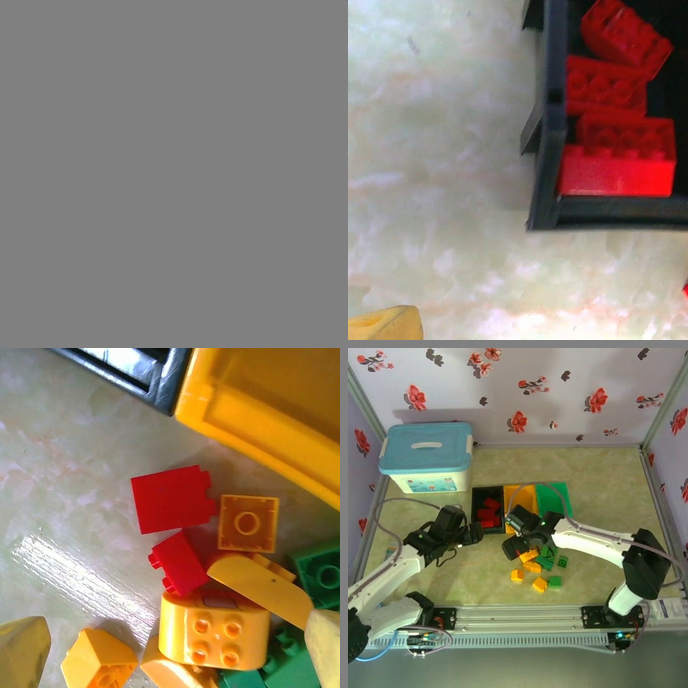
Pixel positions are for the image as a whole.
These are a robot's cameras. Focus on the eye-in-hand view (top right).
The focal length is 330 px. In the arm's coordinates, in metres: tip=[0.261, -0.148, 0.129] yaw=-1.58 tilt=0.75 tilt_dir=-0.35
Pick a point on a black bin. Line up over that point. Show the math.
Black bin: pixel (545, 124)
Spot straight below the gripper: (507, 281)
Error right in the picture ≈ 0.002 m
Error up in the picture ≈ 0.070 m
Picture right, in the arm's axes = (cos(yaw), sin(yaw)) = (cos(-1.58), sin(-1.58)) = (-0.009, -1.000)
Picture up, in the arm's axes = (-sin(yaw), cos(yaw)) = (1.000, -0.009)
Move = error right × picture right + error up × picture up = 0.002 × (-0.009, -1.000) + 0.070 × (1.000, -0.009) = (0.070, -0.003) m
Goal = tip + move = (0.261, -0.148) + (0.070, -0.003) = (0.331, -0.151) m
Length of the move = √(0.070² + (-0.003)²) = 0.070 m
Lined up before moving (within 0.02 m)? 0.070 ≥ 0.02, so no
